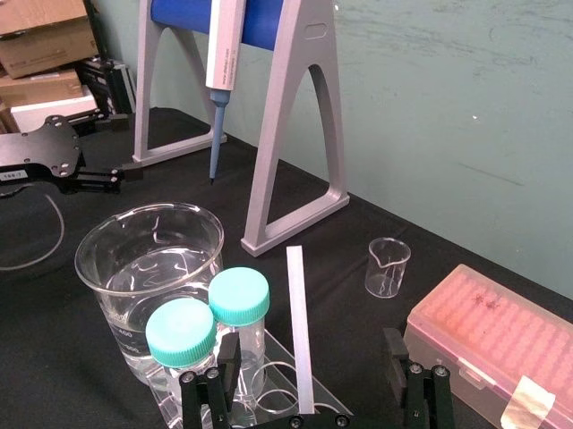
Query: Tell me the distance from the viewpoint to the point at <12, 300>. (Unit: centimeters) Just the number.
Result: 34.2
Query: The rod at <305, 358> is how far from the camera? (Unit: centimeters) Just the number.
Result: 16.5
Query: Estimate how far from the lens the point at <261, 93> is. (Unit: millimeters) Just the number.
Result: 953
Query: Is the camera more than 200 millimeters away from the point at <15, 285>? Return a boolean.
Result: true
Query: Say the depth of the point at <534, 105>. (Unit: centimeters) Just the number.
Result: 52.4
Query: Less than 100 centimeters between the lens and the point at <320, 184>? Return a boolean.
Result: true
